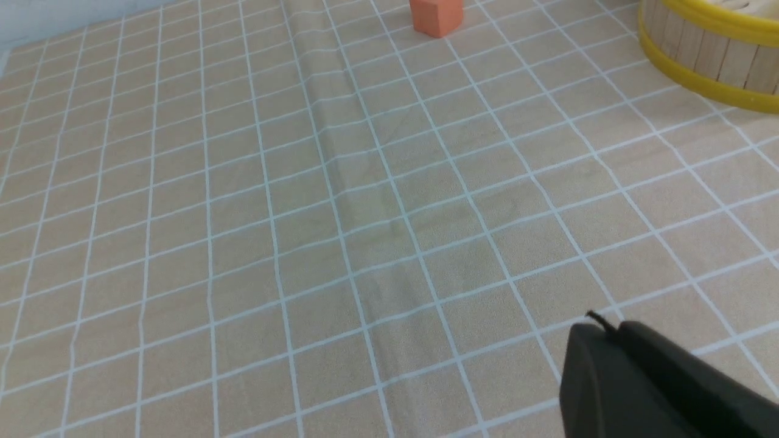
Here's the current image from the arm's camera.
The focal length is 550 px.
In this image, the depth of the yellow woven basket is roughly 38.3 cm.
